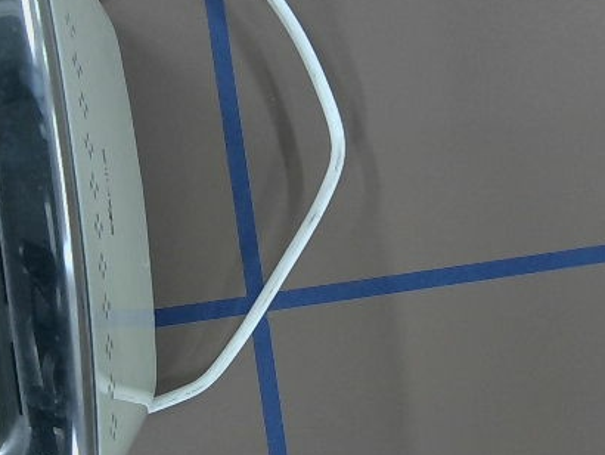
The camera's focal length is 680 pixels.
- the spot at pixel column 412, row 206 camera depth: 15 inches
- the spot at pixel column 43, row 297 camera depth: 7 inches
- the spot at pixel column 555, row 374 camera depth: 15 inches
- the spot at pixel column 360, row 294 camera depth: 15 inches
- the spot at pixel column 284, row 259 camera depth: 14 inches
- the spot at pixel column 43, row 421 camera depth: 7 inches
